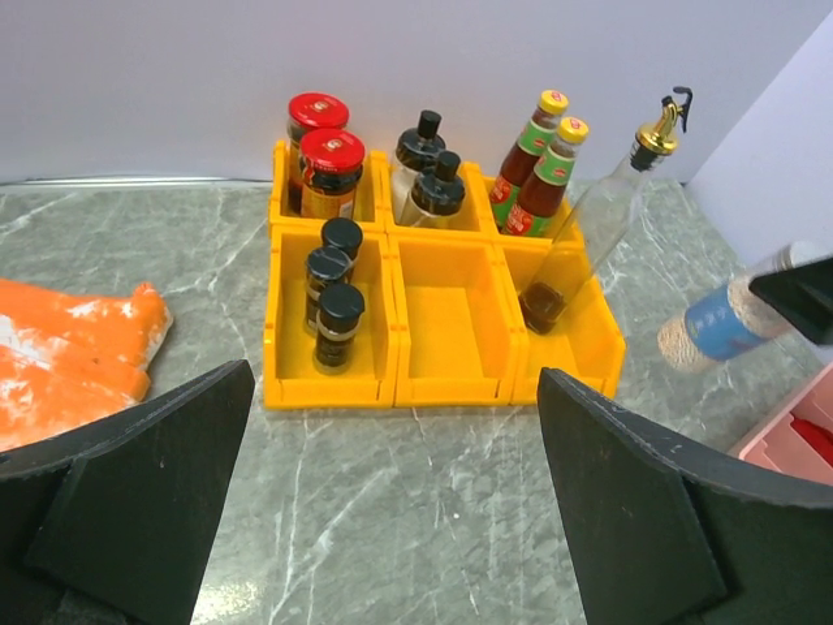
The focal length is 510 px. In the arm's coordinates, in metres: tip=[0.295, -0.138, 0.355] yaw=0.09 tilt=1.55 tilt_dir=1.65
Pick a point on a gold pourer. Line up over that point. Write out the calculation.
Gold pourer: at (592, 222)
Where the gripper would land: (308, 592)
Gap right in the image ~ 0.214 m
Gap up in the image ~ 0.294 m
Image right, in the arm's axes = (cos(yaw), sin(yaw)) = (cos(0.09), sin(0.09)) = (0.996, 0.090)
Image up, in the arm's axes = (-sin(yaw), cos(yaw)) = (-0.090, 0.996)
Move = gap right * image right + gap up * image up = 0.214 * (0.996, 0.090) + 0.294 * (-0.090, 0.996) = (0.187, 0.312) m
Target = tip + move = (0.295, -0.138) + (0.187, 0.312) = (0.482, 0.174) m
Length of the move = sqrt(0.187**2 + 0.312**2) = 0.364 m
Already lined up (within 0.02 m)? 0.364 >= 0.02, so no
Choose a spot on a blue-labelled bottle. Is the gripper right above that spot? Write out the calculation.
Blue-labelled bottle: at (716, 323)
Where the gripper would land: (308, 592)
Gap right in the image ~ 0.303 m
Gap up in the image ~ 0.186 m
Image right, in the arm's axes = (cos(yaw), sin(yaw)) = (cos(0.09), sin(0.09)) = (0.996, 0.090)
Image up, in the arm's axes = (-sin(yaw), cos(yaw)) = (-0.090, 0.996)
Move = gap right * image right + gap up * image up = 0.303 * (0.996, 0.090) + 0.186 * (-0.090, 0.996) = (0.285, 0.213) m
Target = tip + move = (0.295, -0.138) + (0.285, 0.213) = (0.580, 0.075) m
Length of the move = sqrt(0.285**2 + 0.213**2) = 0.356 m
Lined up (within 0.02 m)? 0.356 >= 0.02, so no
